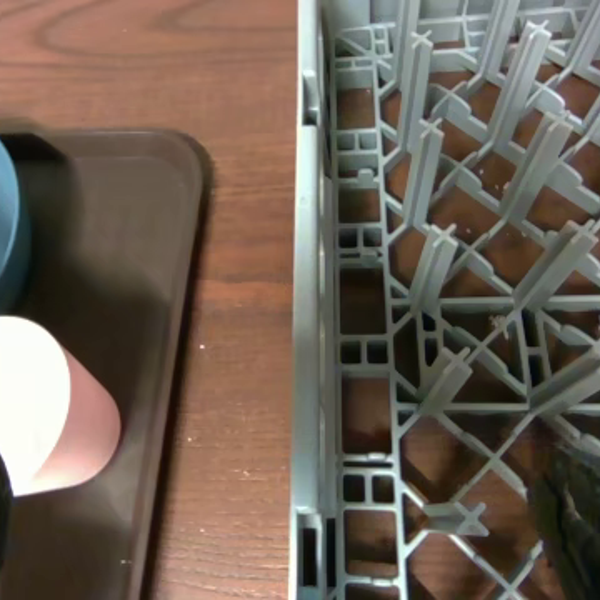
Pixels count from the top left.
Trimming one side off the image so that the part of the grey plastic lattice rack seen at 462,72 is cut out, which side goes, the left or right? right
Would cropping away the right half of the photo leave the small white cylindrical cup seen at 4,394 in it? yes
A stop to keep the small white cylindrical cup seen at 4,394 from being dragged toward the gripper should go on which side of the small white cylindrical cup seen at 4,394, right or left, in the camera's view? right
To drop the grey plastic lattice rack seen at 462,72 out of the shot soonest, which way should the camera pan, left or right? left
